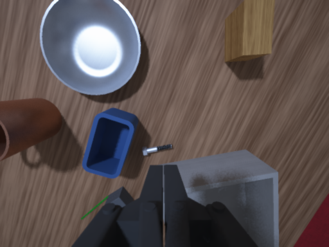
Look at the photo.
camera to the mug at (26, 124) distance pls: 21.4 cm.
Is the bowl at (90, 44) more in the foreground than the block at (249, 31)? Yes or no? No.
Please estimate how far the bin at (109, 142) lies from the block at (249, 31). 28.3 cm.
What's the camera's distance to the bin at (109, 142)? 30.4 cm.
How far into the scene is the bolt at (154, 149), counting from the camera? 30.1 cm.
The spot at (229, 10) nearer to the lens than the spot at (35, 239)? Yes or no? Yes.
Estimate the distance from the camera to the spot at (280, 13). 27.2 cm.
